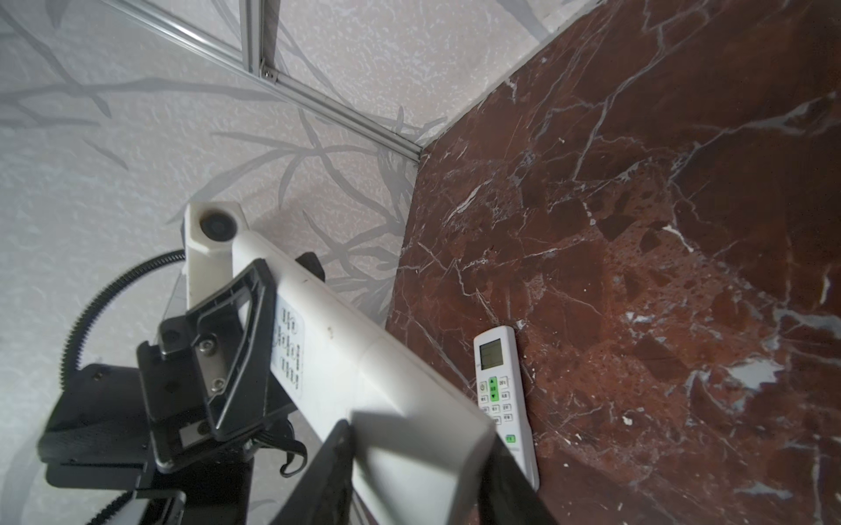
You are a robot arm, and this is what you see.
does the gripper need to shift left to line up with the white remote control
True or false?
false
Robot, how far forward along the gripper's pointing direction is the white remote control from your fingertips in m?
roughly 0.194 m
